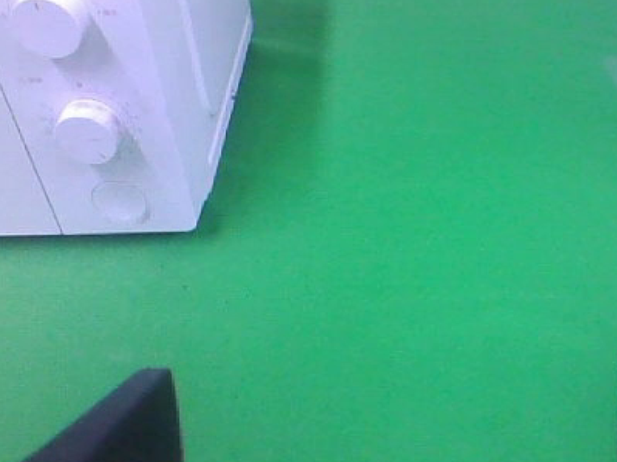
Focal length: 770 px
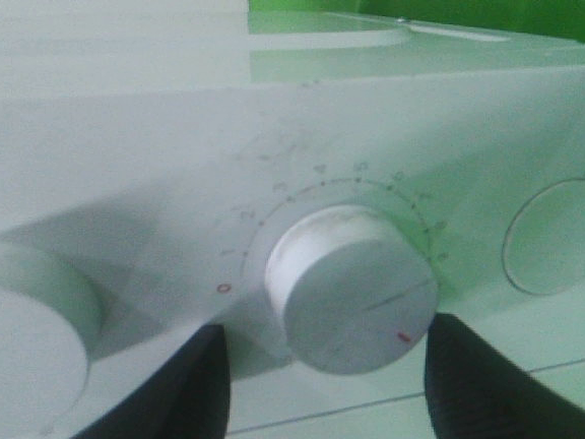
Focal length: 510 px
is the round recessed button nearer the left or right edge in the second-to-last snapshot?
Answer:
left
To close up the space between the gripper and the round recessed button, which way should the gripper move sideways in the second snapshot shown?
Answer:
right
